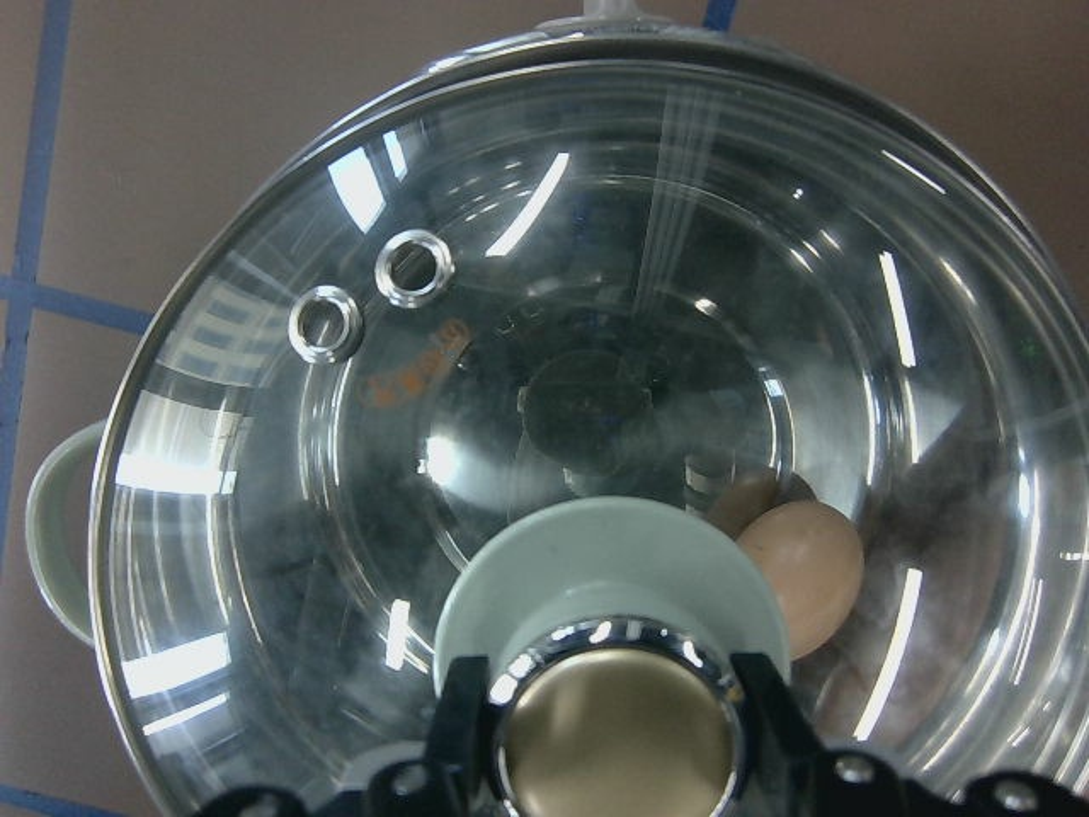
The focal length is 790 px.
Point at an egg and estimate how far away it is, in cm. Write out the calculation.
Location: (803, 543)
Endpoints: (783, 505), (839, 627)
Apparent size = sqrt((839 - 783)^2 + (627 - 505)^2) = 134 px
Actual size ≈ 4.3 cm
Distance = focal length * actual size / apparent size = 790 * 4.3 / 134 = 25.4 cm
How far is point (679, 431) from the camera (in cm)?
28.6
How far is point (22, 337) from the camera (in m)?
0.320
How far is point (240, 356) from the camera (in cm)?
19.5
